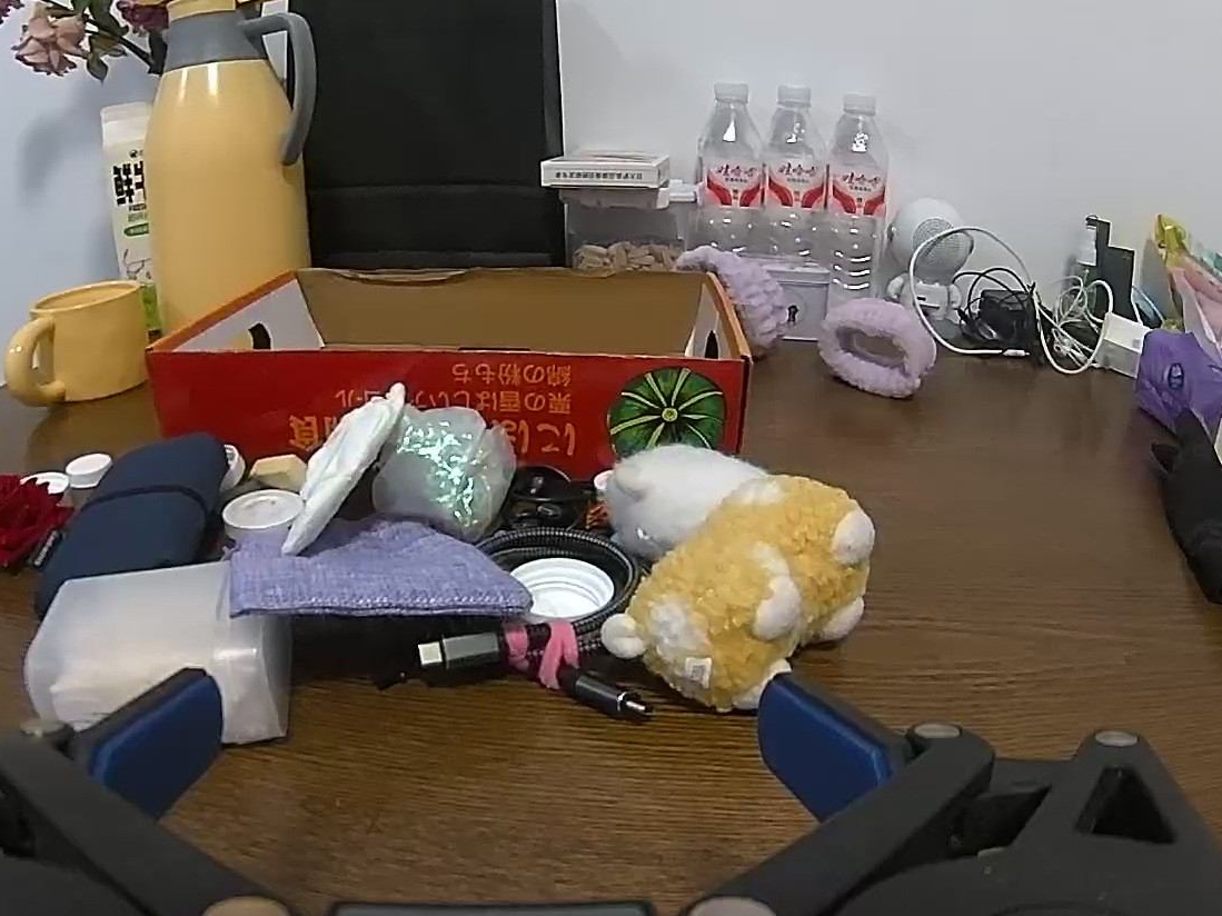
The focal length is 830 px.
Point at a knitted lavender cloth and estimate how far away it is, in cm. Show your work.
Pixel: (377, 565)
Opposite edges: (230, 565), (499, 567)
Span in pixels = sqrt((499 - 230)**2 + (567 - 565)**2) = 269 px
Actual span ~ 9.2 cm
Distance = focal length * actual span / span in pixels = 830 * 9.2 / 269 = 28.4 cm
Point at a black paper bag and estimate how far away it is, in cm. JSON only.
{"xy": [433, 133], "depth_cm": 69.3}
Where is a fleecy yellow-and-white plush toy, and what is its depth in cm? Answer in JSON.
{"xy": [759, 570], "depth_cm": 24.7}
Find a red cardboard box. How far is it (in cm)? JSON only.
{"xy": [593, 369], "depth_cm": 39.1}
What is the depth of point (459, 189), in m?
0.705
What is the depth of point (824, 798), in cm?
10.6
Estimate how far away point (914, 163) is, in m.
0.705
